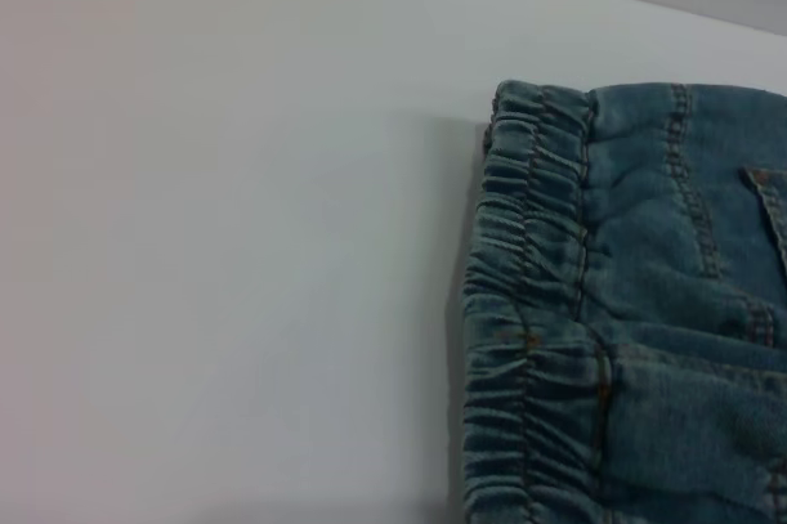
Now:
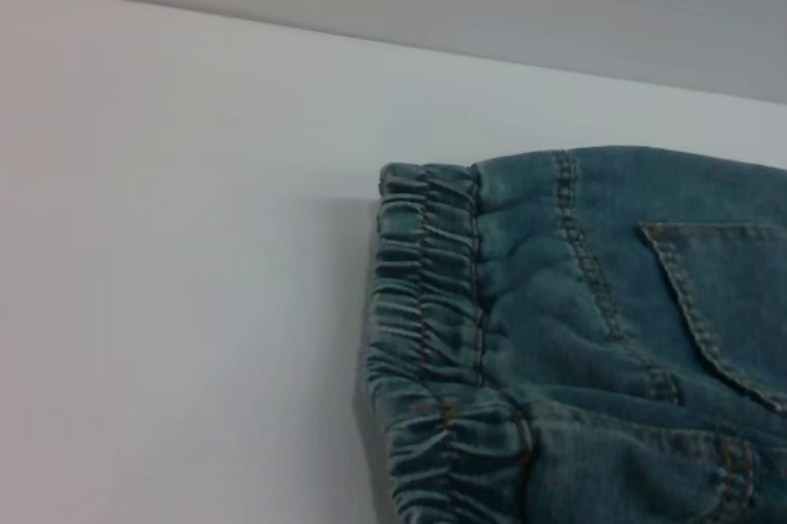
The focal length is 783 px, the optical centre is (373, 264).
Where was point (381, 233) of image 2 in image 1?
[492, 149]
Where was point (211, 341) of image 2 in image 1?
[326, 235]
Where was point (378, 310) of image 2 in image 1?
[482, 222]
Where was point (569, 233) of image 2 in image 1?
[674, 169]
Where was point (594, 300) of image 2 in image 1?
[695, 235]
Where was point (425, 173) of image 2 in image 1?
[542, 94]
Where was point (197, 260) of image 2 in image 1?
[316, 158]
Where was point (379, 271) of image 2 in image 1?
[486, 185]
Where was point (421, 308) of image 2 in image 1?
[525, 223]
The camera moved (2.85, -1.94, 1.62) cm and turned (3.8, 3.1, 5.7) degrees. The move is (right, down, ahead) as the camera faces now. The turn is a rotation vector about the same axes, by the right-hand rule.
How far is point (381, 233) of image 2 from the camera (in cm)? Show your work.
Same point in image 1: (492, 149)
Lens distortion: small
Without the rotation = (492, 149) rotated by (-3.8, -3.1, -5.7) degrees = (439, 193)
Parallax in x = 439 - 381 = 58 px
Pixels from centre = 439 - 373 = 66 px
Depth = (focal length * move right - pixels from centre * move ahead) / parallax = (783 * 2.85 - 66 * 1.62) / 58 = (2231.55 - 106.92) / 58 = 2124.63 / 58 = 36.6 cm
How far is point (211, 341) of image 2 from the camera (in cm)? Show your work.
Same point in image 1: (326, 235)
Lens distortion: small
Without the rotation = (326, 235) rotated by (-3.8, -3.1, -5.7) degrees = (283, 294)
Parallax in x = 283 - 211 = 72 px
Pixels from centre = 283 - 373 = -90 px
Depth = (focal length * move right - pixels from centre * move ahead) / parallax = (783 * 2.85 - (-90) * 1.62) / 72 = (2231.55 - (-145.8)) / 72 = 2377.35 / 72 = 33.0 cm
